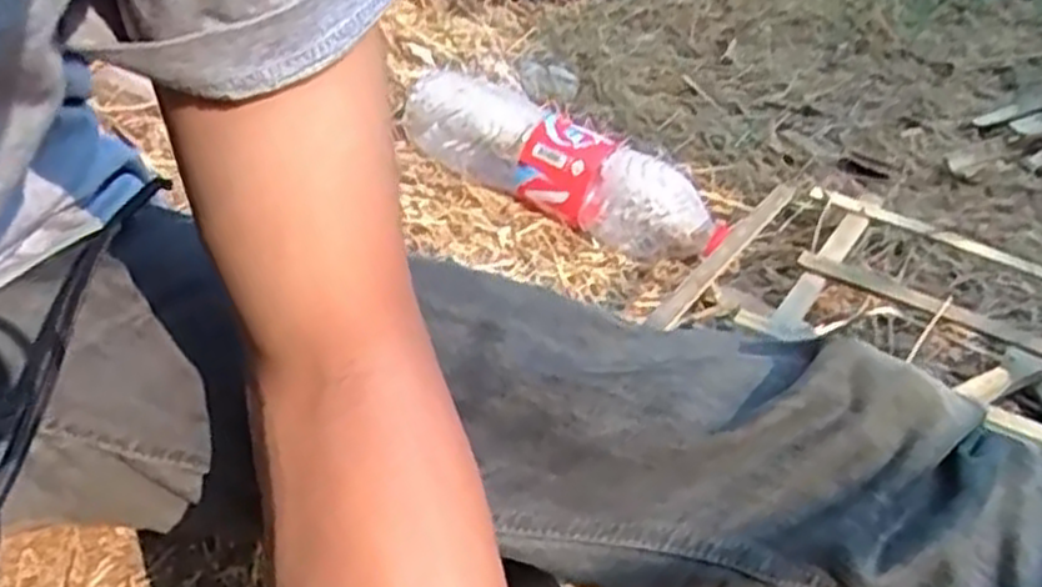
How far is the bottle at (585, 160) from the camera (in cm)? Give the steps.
Edges: (410, 89), (721, 241)
Actual span ≈ 31.0 cm
Apparent span = √((721 − 410)² + (241 − 89)²) = 346 px
Focal length ≈ 960 px
Distance = focal length × actual span ÷ apparent span = 960 × 31.0 ÷ 346 = 86.0 cm
